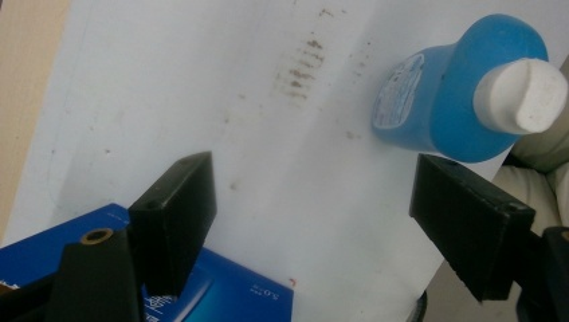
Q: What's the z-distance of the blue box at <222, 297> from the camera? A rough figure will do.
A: It's about 28cm away.
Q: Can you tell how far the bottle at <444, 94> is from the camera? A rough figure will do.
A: That's 16cm.
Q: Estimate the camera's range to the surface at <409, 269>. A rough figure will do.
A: It's about 34cm away.
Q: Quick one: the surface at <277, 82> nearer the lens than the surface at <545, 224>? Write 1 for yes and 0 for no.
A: 1
